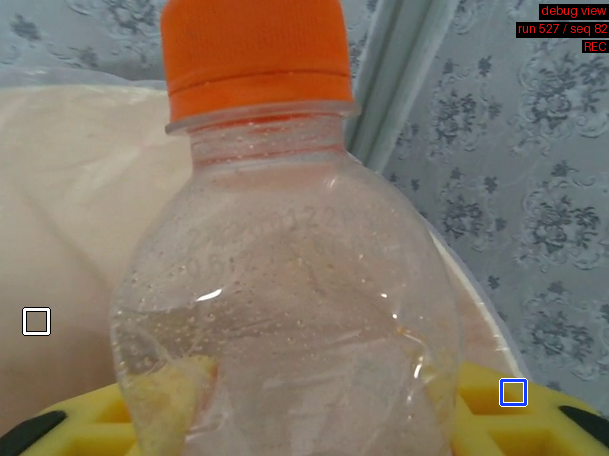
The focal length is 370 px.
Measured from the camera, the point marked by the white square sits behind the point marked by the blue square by 0.134m.
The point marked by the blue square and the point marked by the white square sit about 0.231m from each other.
